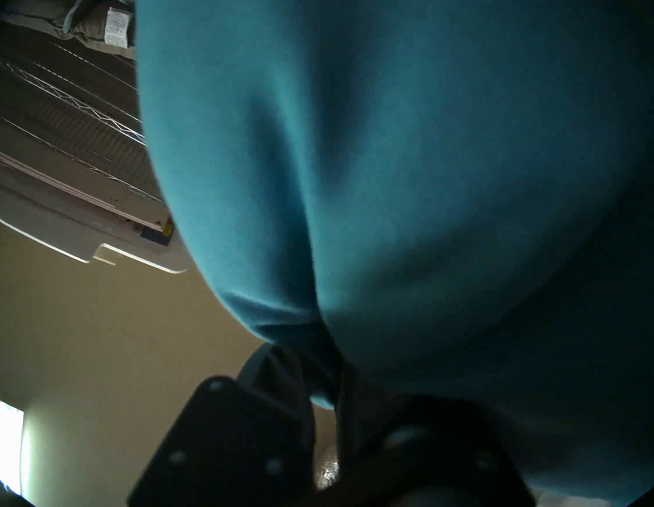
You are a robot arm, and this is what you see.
Question: How far away does the point at [114, 389] sit from the point where this was shot? Measure in feet.
Answer: approximately 4.6 ft

Question: distance camera the point at [91, 337]
Measure in feet.
Answer: approximately 4.4 ft

Question: the point at [87, 179] further from lens than the point at [71, 328]
Answer: no

Question: Depth reading at the point at [144, 339]? Measure in feet.
Answer: approximately 5.0 ft

Question: What depth would a depth sensor at the camera report for the point at [105, 443]? Measure in feet.
Answer: approximately 4.3 ft

Question: Estimate how far from the lens the point at [123, 385] is. Measure in feet.
Answer: approximately 4.7 ft

